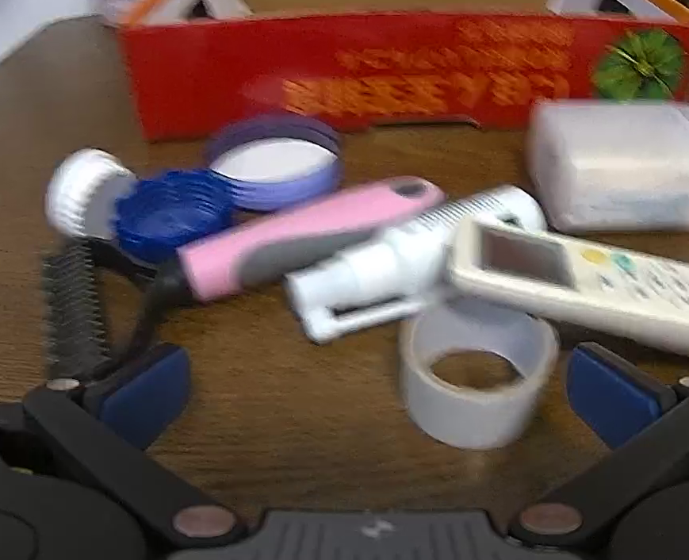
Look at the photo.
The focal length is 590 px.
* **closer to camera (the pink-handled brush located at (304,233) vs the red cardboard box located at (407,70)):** pink-handled brush
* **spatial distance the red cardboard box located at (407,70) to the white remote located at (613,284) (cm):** 17.2
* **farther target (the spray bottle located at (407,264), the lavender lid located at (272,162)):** lavender lid
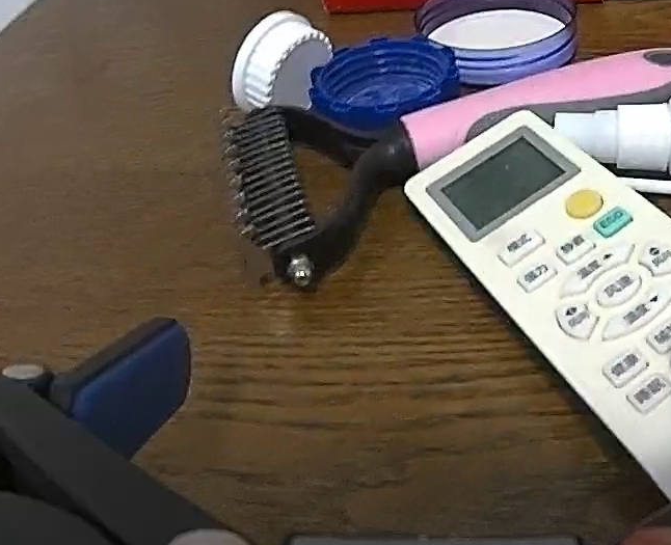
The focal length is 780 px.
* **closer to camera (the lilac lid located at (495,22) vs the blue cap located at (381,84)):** blue cap
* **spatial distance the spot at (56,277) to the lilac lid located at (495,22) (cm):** 20.5
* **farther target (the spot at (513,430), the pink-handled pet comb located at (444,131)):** pink-handled pet comb located at (444,131)
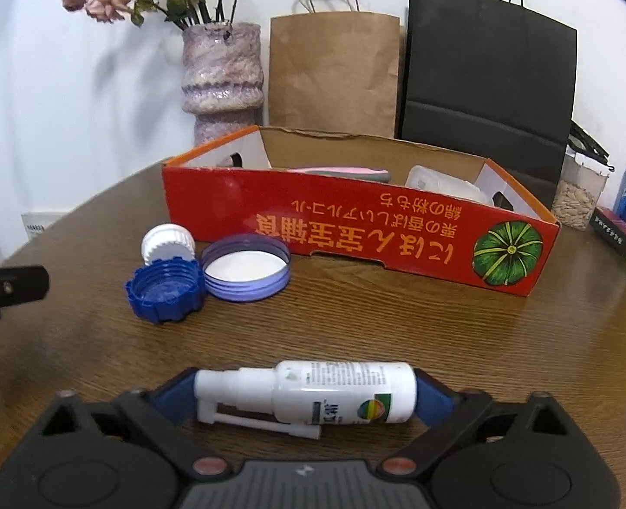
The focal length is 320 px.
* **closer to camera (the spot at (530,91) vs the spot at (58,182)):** spot at (530,91)
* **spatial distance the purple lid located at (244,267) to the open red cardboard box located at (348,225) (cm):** 8.3
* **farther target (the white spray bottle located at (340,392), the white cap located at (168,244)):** white cap
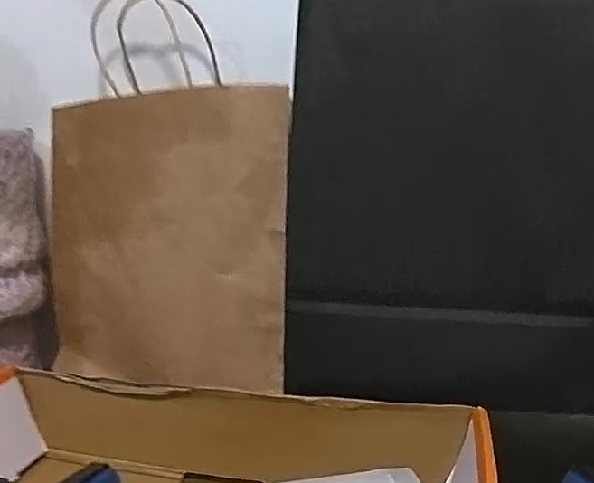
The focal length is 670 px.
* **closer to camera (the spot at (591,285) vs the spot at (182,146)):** spot at (591,285)
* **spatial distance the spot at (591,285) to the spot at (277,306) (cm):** 21.2
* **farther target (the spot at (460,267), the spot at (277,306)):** spot at (277,306)
